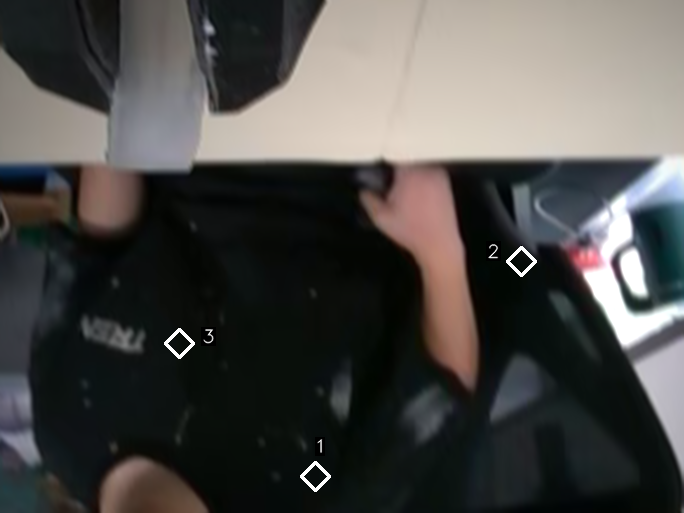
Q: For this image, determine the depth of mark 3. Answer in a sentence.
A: The estimated depth of mark 3 from the camera is 37.1 in.
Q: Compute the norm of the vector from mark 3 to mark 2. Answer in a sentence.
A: The actual distance between mark 3 and mark 2 is close to 15.8 in.
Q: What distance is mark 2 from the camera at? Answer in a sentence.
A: The distance between the lens and mark 2 is 42.6 in.
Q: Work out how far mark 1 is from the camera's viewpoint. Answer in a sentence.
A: Mark 1 is at a depth of 36.9 in.
